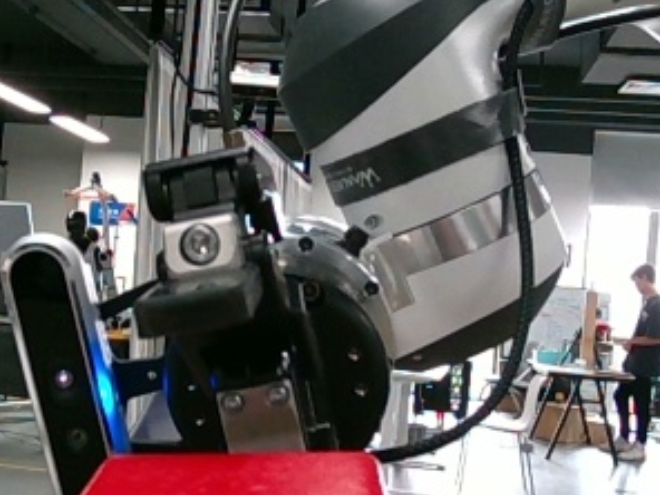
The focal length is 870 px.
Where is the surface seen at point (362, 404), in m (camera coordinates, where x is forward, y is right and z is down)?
(0.343, 0.013, 0.063)

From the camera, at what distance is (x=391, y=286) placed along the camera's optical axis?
393 millimetres

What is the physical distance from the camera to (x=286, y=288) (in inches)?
12.65

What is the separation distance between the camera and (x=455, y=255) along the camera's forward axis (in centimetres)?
38.8

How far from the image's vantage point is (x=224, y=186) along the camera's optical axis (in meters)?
0.301

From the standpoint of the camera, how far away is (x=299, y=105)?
1.328 feet

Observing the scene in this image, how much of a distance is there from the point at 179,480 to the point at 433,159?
26.7 cm

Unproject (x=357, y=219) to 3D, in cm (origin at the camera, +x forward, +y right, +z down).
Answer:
(39.7, 1.2, -1.2)

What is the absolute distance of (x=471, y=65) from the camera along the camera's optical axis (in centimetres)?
38.6

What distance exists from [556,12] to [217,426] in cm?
24.2

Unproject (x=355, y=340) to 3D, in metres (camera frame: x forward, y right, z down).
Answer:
(0.340, 0.010, 0.037)

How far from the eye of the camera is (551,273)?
1.323 ft

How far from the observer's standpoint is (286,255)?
336mm

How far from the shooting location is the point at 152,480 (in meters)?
0.141

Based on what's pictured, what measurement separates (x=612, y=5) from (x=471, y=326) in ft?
0.556
